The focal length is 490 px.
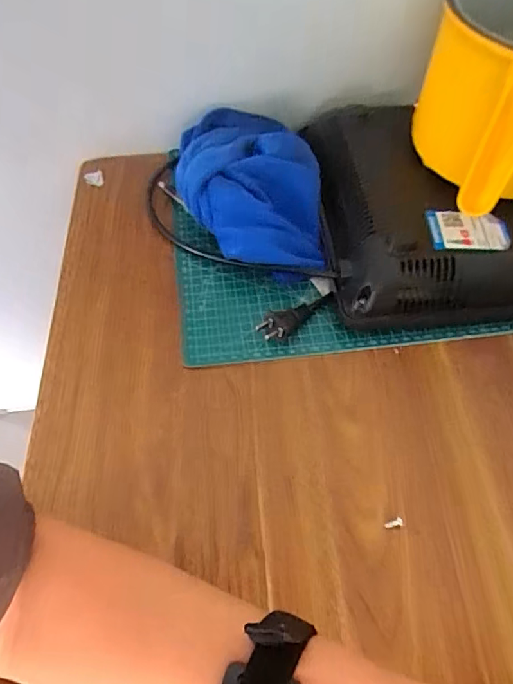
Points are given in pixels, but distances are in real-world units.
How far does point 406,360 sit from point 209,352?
166 mm

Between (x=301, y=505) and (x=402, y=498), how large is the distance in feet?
0.237

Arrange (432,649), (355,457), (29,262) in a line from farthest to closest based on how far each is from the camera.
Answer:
(29,262) → (355,457) → (432,649)

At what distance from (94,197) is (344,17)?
0.317 meters

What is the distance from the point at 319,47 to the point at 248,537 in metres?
0.381

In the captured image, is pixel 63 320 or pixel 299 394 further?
pixel 63 320

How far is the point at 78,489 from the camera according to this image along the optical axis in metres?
0.347

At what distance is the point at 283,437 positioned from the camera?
375mm

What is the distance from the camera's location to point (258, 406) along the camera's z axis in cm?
38.8

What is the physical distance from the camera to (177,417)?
0.380 meters

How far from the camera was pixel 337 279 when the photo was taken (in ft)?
1.425

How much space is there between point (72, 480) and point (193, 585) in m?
0.146

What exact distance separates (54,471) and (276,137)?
359 millimetres

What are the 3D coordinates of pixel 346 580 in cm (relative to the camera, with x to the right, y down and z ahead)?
(5.9, 15.7, 32.0)

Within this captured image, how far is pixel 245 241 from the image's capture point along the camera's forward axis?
0.452m

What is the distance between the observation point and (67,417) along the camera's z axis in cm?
38.4

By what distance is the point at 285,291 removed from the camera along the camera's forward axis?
453mm

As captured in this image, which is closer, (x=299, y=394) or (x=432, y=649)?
(x=432, y=649)

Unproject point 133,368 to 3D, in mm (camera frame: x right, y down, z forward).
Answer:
(-104, 22, 411)

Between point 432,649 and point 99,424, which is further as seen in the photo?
point 99,424

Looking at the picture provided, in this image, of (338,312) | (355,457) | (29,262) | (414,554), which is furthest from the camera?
(29,262)

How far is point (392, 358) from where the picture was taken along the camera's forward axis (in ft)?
1.365

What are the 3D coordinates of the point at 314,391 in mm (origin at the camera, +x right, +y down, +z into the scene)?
(46, 40, 395)
